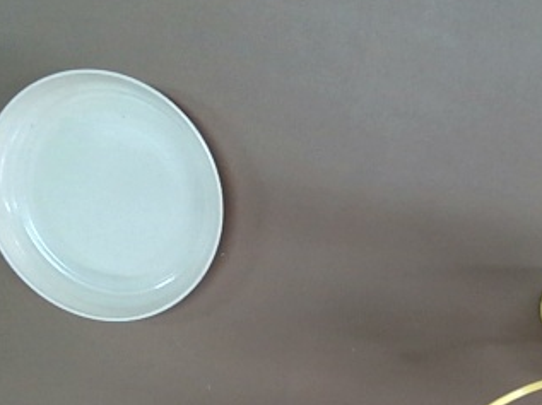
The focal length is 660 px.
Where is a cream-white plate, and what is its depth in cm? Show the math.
Pixel: (101, 185)
Endpoints: (102, 70), (102, 318)
Size in pixels = 318 − 70 = 248 px
True size ≈ 19.9 cm
Distance = focal length × true size ÷ size in pixels = 660 × 19.9 ÷ 248 = 53.0 cm
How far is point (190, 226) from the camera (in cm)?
54.0
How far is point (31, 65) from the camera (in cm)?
52.1
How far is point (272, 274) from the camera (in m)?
0.551
